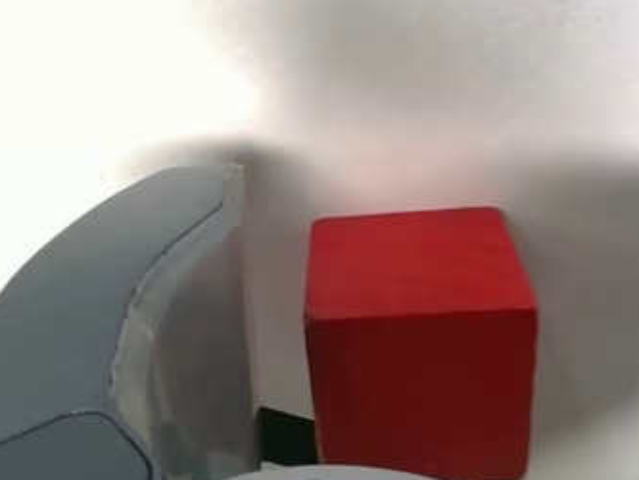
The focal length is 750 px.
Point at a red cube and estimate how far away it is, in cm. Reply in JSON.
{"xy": [421, 360], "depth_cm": 12.6}
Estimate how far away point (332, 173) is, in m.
0.16
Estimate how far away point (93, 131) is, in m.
0.16
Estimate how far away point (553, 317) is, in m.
0.17
